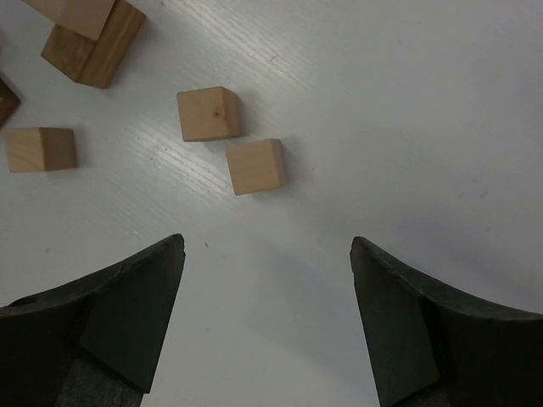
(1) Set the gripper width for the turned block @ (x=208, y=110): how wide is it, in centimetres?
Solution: I'd estimate 3.7 cm.
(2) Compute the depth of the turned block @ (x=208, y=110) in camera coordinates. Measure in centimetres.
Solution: Looks like 19.8 cm.
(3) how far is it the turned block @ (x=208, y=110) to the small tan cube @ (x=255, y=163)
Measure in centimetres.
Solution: ~4.2 cm
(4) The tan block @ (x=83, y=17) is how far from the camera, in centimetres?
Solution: That's 18.4 cm.
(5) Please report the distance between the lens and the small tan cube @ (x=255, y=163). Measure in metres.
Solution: 0.200 m.
